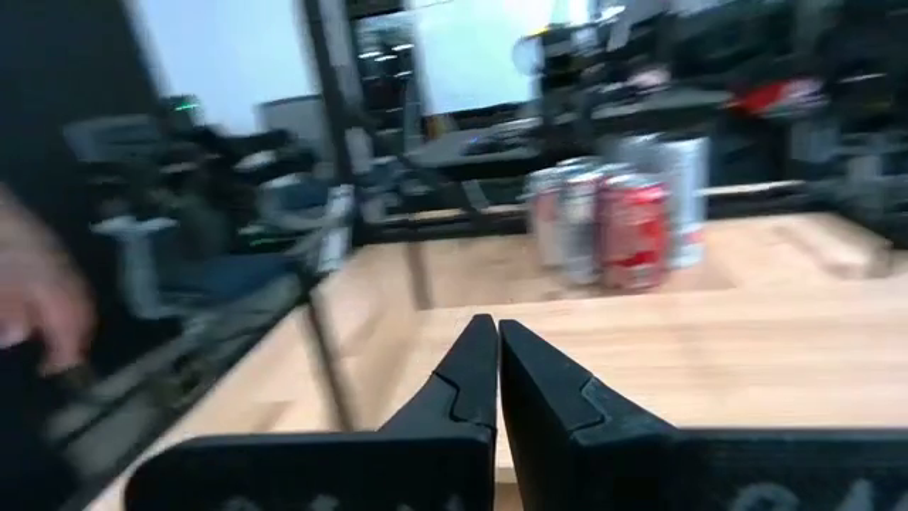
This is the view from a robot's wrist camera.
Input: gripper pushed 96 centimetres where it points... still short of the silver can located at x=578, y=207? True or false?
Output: False
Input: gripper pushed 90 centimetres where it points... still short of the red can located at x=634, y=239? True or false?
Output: False
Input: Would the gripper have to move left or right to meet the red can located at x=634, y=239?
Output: Right
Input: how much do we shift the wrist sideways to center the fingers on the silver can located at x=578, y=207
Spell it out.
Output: Right by twelve centimetres
